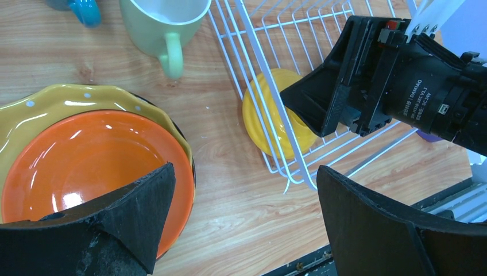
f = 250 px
what's the side-to-side gap from the fingers to the pale green mug seen at column 161, row 21
(a) 7.4 cm right (b) 7.4 cm left
(b) 7.4 cm left
Which is the closer one to the gripper tips, the yellow bowl seen at column 285, row 76 or the orange plate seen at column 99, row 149?
(a) the yellow bowl (b) the orange plate
(b) the orange plate
how much further forward from fingertips to the dish rack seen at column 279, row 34
(a) 42.8 cm (b) 87.0 cm (c) 30.1 cm (d) 61.0 cm
(c) 30.1 cm
if the hand moves 30 cm straight ahead, does it still fall short of the pale green mug seen at column 161, row 21
(a) Yes (b) No
(b) No
What is the forward (approach-axis) distance from the jaw tips to the blue mug seen at column 83, row 11?
(a) 3.1 cm (b) 13.4 cm (c) 6.4 cm (d) 1.5 cm
(b) 13.4 cm
Left or right: which way must the jaws travel to line up with the blue mug seen at column 83, row 11?
(a) left (b) right
(a) left
